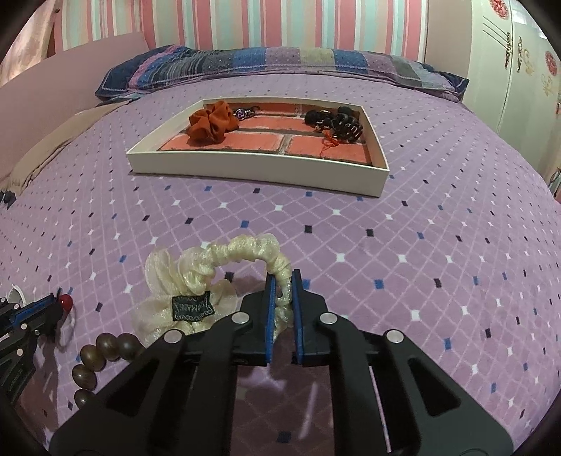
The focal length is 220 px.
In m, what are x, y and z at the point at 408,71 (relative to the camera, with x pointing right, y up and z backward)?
(0.691, 0.816, -0.798)

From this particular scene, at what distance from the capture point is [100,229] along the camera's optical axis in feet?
0.60

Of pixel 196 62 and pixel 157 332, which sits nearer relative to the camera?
pixel 157 332

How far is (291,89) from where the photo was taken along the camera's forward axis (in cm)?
54.1

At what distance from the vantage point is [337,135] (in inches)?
11.61

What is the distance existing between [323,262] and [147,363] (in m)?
0.13

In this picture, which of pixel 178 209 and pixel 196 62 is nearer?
pixel 178 209

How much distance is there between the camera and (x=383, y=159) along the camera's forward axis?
0.21 meters

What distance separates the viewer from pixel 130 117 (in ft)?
1.72

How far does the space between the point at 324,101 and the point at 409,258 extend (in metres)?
0.33

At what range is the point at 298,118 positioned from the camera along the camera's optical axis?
371mm

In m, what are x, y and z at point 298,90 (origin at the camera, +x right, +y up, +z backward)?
(0.054, 0.383, -0.542)

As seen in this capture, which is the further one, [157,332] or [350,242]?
[350,242]

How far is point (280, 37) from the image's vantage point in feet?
3.80

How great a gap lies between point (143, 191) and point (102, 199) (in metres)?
0.08

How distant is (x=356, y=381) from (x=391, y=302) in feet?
0.34

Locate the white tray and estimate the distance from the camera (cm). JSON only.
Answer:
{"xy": [252, 168], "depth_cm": 21.9}

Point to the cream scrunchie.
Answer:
(210, 277)

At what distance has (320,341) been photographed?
0.212 feet
